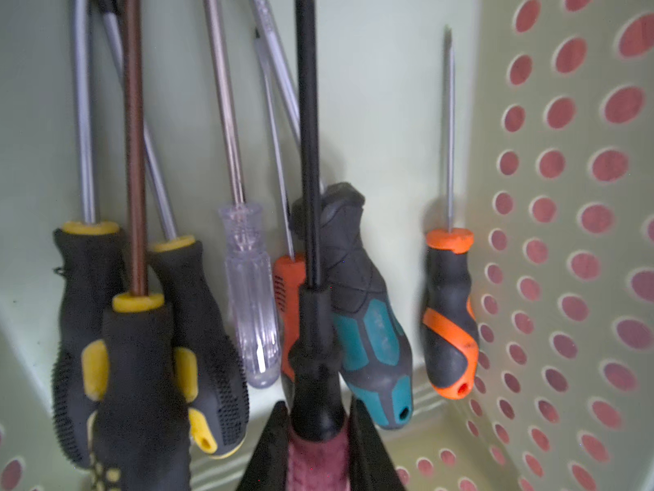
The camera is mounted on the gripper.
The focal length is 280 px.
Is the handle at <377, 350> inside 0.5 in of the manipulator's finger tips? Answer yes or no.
no

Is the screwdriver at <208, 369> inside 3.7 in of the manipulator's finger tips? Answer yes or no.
yes

